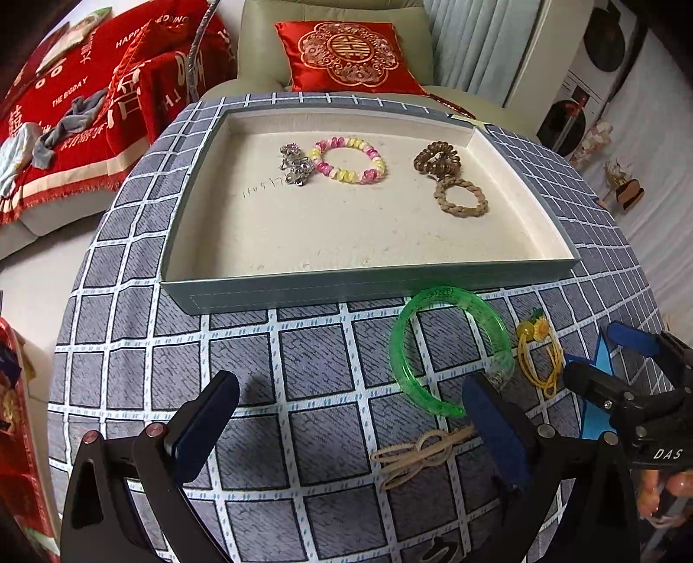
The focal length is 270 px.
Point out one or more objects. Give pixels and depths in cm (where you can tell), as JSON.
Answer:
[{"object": "pink-yellow bead bracelet", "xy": [351, 160]}, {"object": "beige hair tie", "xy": [422, 455]}, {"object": "braided brown tie", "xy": [461, 197]}, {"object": "grey checked cloth", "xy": [260, 390], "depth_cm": 12.0}, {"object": "red cushion", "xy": [346, 56]}, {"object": "brown coil tie", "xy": [437, 158]}]

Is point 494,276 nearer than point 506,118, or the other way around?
point 494,276

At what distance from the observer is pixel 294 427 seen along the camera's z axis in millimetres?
114

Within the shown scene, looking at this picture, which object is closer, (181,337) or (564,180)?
(181,337)

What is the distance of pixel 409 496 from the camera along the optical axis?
0.334 ft

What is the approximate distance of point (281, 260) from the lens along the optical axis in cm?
15.5

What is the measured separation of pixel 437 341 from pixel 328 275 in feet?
0.243

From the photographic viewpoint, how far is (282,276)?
0.372 ft

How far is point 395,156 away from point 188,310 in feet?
0.726

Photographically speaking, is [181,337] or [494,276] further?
[494,276]

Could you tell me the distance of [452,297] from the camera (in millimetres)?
154

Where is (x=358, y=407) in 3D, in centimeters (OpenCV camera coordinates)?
(0.4, 5.4, 12.3)

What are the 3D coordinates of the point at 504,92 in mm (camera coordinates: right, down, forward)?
(604, -798, 680)

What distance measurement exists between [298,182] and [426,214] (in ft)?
0.333

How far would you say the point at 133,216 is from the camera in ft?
0.530

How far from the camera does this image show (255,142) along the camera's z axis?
0.220 meters

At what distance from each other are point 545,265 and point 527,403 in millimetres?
95

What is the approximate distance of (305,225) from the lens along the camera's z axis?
17.0 cm
